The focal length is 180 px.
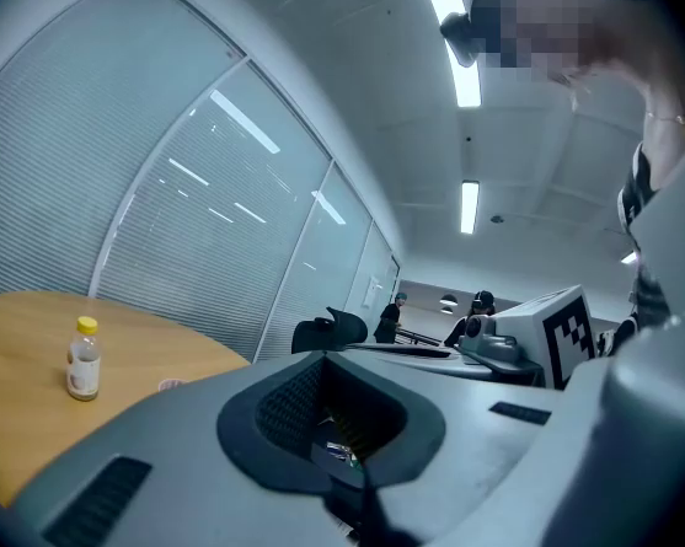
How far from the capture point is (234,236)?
1017 mm

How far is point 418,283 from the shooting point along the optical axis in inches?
156.85

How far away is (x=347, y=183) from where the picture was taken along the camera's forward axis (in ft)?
6.194

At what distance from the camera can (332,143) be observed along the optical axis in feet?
5.131

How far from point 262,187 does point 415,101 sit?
87.83 inches

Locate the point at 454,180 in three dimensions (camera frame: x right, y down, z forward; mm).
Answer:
(1872, -1507, 2633)

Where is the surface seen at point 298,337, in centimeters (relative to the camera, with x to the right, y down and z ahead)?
(-17.2, 25.6, 70.6)

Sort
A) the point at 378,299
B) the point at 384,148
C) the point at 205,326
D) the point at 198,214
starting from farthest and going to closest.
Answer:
the point at 378,299 → the point at 384,148 → the point at 205,326 → the point at 198,214

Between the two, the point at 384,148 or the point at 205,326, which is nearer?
the point at 205,326

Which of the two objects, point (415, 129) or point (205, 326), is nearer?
point (205, 326)

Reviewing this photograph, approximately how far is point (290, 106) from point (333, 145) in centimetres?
57.8

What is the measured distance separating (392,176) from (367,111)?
117.9cm

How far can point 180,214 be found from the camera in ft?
2.390

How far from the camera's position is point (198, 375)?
18.31 inches

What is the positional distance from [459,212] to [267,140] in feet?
11.702

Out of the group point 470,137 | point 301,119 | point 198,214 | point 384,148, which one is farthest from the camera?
point 384,148

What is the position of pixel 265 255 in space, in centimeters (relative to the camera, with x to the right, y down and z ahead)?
(-54.6, -12.8, 123.6)

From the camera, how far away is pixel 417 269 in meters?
4.034

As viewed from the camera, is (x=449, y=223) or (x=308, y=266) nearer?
(x=308, y=266)

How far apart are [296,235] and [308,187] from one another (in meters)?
0.425

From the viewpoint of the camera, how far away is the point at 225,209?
0.935 m

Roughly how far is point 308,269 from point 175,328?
1.112m

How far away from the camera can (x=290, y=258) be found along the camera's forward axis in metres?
1.439
